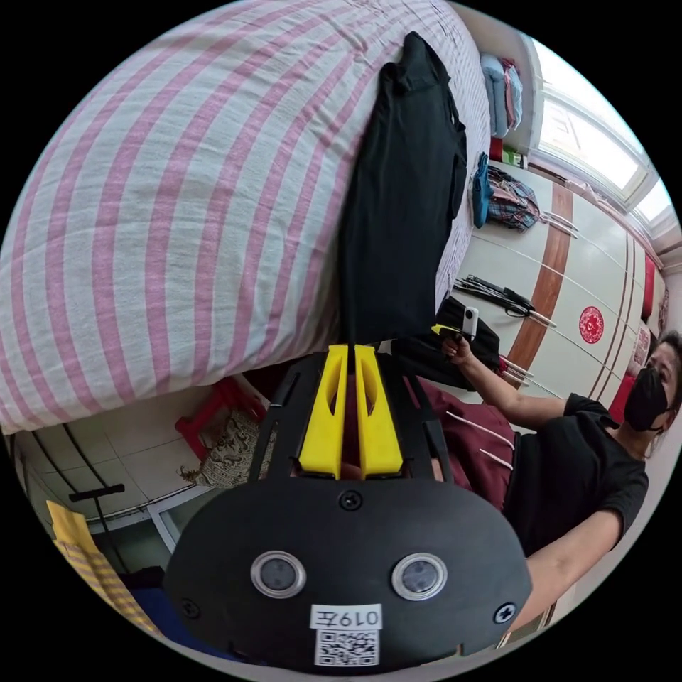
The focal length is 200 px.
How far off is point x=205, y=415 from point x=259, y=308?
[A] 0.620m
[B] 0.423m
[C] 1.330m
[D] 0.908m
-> [D] 0.908m
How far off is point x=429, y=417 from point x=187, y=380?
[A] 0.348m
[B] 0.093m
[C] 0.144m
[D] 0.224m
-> [D] 0.224m
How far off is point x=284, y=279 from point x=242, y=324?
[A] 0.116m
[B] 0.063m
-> [B] 0.063m
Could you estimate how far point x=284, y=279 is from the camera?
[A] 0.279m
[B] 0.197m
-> [B] 0.197m
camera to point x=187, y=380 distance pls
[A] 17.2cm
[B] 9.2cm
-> [A] 17.2cm
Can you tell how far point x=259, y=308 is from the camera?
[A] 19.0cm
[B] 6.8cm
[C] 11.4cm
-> [A] 19.0cm
